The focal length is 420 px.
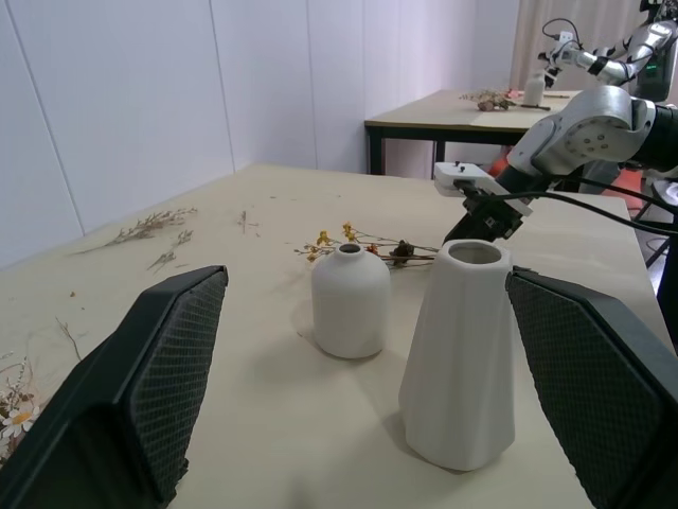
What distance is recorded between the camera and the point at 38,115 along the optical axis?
530 mm

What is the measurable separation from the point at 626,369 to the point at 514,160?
398 mm

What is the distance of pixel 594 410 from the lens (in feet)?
0.225

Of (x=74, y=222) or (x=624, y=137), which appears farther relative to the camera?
(x=74, y=222)

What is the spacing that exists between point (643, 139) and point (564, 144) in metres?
0.061

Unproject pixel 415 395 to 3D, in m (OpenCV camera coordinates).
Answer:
(0.044, 0.080, 0.238)

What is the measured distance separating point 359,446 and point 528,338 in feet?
0.652

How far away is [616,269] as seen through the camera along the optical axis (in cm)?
44.2

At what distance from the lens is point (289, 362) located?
1.107 ft

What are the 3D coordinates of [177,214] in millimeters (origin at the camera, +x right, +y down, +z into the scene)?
(-264, -68, 679)

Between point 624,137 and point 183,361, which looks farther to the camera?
point 624,137

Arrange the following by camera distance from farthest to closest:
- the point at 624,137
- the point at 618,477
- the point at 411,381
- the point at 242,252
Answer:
the point at 242,252, the point at 624,137, the point at 411,381, the point at 618,477

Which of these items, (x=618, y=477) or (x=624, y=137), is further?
(x=624, y=137)

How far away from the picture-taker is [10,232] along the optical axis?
0.522 m

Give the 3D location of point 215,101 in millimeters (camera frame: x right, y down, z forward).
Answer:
(-235, -297, 791)

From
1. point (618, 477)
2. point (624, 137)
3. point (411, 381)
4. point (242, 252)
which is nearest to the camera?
point (618, 477)

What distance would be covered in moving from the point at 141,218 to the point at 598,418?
69.8cm

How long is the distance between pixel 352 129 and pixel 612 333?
1207 millimetres

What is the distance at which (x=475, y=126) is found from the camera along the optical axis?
1.137 meters

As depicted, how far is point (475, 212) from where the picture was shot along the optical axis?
1.345 feet

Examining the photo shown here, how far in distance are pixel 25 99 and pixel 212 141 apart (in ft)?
1.072

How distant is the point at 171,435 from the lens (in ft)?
0.230

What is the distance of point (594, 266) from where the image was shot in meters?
0.449
